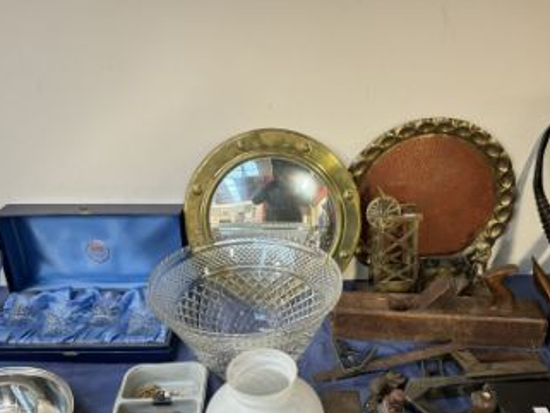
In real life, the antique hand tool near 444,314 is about 41 cm long.
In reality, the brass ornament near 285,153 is 34 cm wide.
